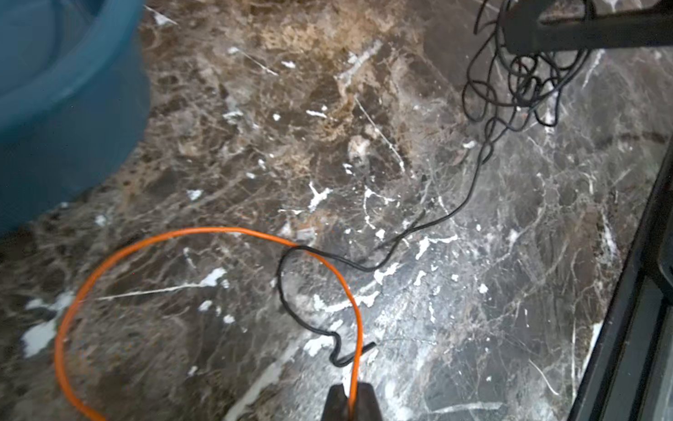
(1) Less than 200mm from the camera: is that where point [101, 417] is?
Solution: yes
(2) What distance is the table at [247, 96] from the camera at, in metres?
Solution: 0.151m
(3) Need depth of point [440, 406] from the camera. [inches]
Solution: 5.7in
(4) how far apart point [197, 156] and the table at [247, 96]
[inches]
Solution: 1.4in
